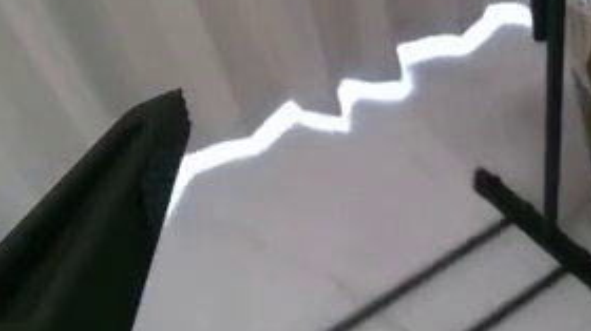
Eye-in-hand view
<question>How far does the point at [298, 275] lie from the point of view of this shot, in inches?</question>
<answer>Somewhere near 50.4 in.</answer>
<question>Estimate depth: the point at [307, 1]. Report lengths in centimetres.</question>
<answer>Around 138.3 cm.</answer>
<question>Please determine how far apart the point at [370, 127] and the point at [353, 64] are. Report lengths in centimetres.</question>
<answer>16.1 cm</answer>
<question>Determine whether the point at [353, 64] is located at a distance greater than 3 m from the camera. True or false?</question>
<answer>false</answer>
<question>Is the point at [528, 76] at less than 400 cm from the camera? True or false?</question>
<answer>true</answer>
